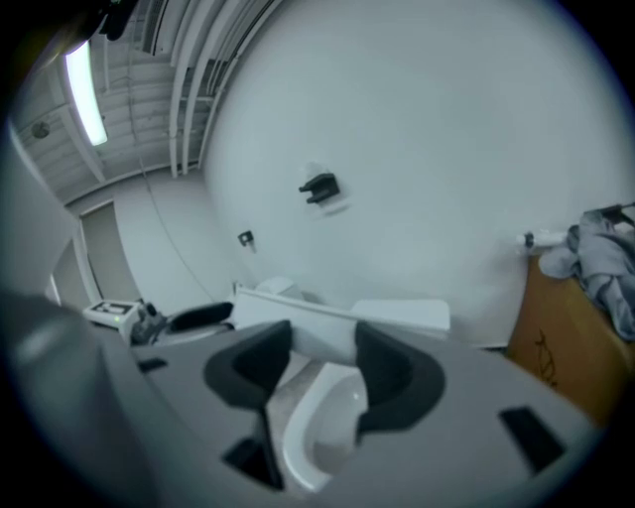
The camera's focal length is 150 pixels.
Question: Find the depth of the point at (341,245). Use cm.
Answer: 80.6 cm

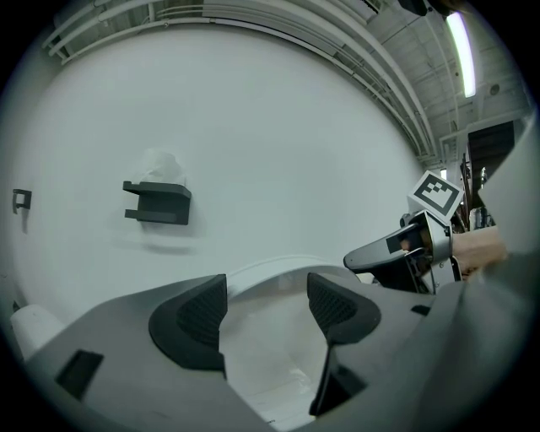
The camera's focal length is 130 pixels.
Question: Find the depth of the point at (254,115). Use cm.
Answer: 42.6 cm

